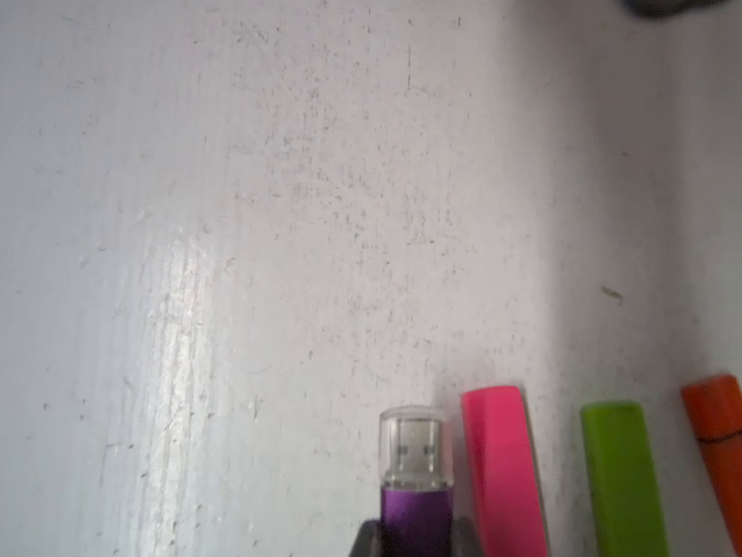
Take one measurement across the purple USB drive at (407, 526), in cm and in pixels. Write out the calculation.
True size ≈ 1.5 cm
Opposite edges: (383, 527), (450, 526)
Size in the image = √((450 - 383)² + (527 - 526)²) = 67 px
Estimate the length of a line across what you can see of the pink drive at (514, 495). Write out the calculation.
True size ≈ 1.9 cm
Opposite edges: (474, 502), (538, 492)
Size in the image = √((538 - 474)² + (502 - 492)²) = 65 px
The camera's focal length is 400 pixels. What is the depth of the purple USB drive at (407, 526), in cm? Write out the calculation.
Distance = focal length · true size / size in the image = 400 · 1.5 / 67 = 9.0 cm
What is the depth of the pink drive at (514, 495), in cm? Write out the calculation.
Distance = focal length · true size / size in the image = 400 · 1.9 / 65 = 11.7 cm
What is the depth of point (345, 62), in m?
0.145
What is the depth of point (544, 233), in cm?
14.2
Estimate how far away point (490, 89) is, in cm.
15.0
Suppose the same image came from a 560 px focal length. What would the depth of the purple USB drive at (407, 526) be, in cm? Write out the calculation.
Distance = focal length · true size / size in the image = 560 · 1.5 / 67 = 12.5 cm
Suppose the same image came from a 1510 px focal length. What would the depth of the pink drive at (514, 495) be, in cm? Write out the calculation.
Distance = focal length · true size / size in the image = 1510 · 1.9 / 65 = 44.1 cm
